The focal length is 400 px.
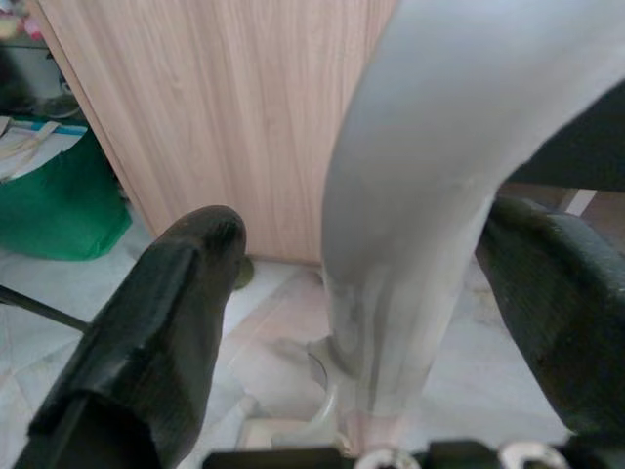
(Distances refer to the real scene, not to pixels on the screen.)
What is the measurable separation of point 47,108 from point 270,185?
758 millimetres

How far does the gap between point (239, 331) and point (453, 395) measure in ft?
1.448

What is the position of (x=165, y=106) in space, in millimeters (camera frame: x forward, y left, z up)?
(621, 231, 194)

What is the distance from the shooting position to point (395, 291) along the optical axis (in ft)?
0.256

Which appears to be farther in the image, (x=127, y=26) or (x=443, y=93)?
(x=127, y=26)

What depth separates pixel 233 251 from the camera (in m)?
0.093

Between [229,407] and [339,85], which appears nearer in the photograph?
[339,85]

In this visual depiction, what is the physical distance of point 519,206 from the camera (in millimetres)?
82

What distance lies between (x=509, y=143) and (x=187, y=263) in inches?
2.30

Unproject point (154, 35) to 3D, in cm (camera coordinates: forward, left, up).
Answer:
(53.4, 21.3, 26.3)

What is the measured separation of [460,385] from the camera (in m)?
0.752

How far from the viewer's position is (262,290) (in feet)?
2.991

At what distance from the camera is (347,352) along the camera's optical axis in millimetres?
96

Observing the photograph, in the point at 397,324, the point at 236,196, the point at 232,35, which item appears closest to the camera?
the point at 397,324

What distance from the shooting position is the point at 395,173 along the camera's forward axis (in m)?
0.069

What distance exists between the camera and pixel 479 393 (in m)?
0.741

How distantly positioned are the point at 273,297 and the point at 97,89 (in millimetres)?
528
